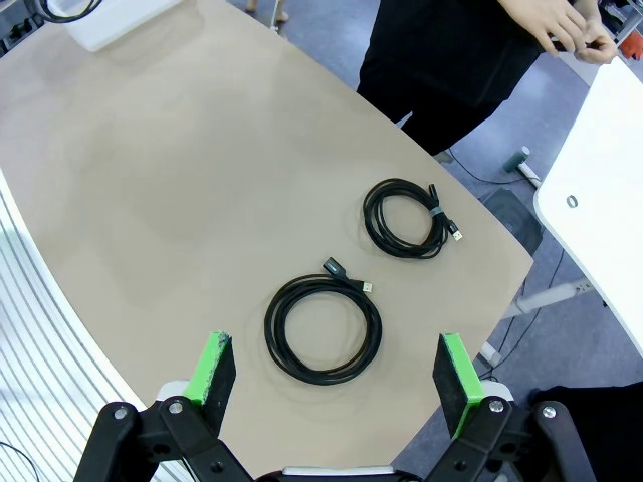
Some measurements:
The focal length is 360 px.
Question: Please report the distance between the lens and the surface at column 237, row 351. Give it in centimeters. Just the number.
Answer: 46.0

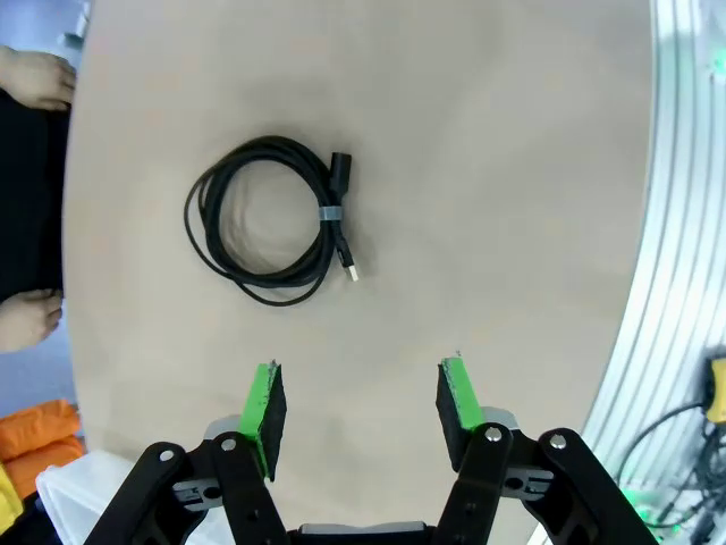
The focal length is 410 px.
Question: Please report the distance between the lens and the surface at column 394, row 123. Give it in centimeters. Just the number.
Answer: 30.9

